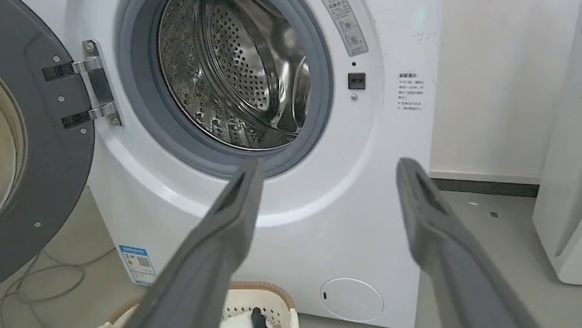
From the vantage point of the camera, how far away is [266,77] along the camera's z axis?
861 mm

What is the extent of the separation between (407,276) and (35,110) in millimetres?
596

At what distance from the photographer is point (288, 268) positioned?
606 mm

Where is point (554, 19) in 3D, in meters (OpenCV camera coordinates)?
(0.604, -0.332, 0.693)

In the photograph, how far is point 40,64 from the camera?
0.48 metres

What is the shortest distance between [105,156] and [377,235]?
0.48 m

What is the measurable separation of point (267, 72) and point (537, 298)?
30.83 inches

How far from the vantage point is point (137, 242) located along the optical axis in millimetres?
706

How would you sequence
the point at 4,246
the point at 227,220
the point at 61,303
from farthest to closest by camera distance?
1. the point at 61,303
2. the point at 4,246
3. the point at 227,220

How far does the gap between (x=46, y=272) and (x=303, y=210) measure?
2.513 feet

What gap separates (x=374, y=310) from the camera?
0.59 m

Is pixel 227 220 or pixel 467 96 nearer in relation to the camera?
pixel 227 220

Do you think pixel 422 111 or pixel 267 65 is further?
pixel 267 65

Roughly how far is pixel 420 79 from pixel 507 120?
0.61 meters

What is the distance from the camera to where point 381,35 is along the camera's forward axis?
37.2 cm

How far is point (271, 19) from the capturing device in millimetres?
785

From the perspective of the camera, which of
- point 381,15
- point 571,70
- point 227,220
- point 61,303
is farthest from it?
point 61,303

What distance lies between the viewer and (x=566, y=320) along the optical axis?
58.7 cm

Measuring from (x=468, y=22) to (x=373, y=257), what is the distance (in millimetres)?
616

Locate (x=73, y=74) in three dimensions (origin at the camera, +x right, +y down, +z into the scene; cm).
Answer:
(-31.8, -13.2, 51.5)

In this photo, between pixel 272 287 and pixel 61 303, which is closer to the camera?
pixel 272 287

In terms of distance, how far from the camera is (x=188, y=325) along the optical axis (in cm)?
6.6

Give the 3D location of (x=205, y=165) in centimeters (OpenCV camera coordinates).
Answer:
(-14.0, 0.2, 57.5)
